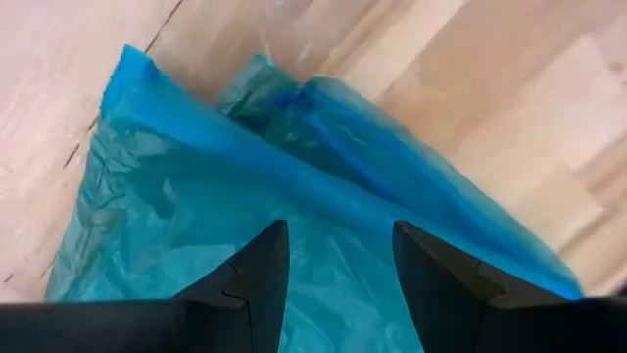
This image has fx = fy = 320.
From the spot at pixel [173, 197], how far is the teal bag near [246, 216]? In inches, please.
About 1.3 inches.
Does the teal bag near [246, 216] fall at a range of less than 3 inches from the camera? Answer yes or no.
No.
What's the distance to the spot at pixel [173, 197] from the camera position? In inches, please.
Its depth is about 5.4 inches.
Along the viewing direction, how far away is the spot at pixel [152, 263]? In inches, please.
Close to 5.6 inches.
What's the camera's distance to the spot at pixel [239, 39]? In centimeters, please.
Its depth is about 11.7 centimeters.
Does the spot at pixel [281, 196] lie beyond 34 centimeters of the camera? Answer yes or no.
No.
